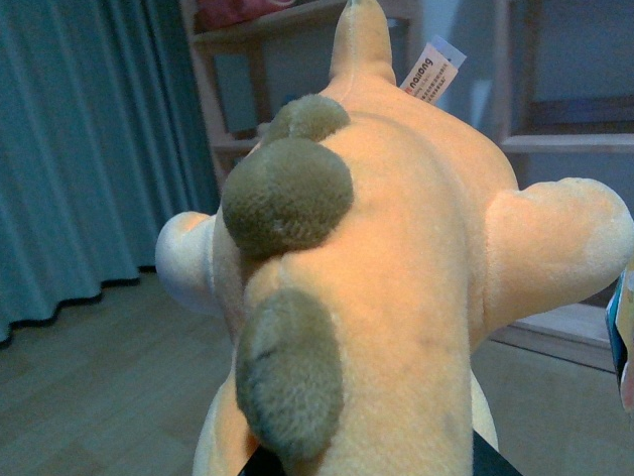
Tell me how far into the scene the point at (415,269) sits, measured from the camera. 3.1 inches.
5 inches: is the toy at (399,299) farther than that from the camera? No.
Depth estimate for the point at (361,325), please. 2.7 inches.
